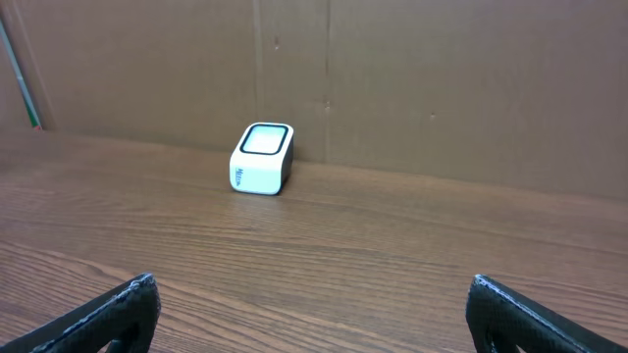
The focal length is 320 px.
Is point (175, 17) more in the foreground than point (106, 247)? Answer yes or no. No
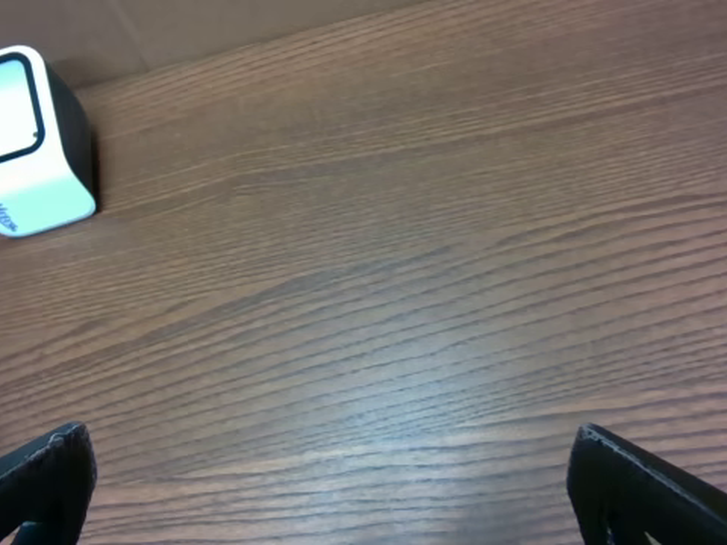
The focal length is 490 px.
Is point (520, 108) more in the foreground than point (552, 518)? Answer yes or no. No
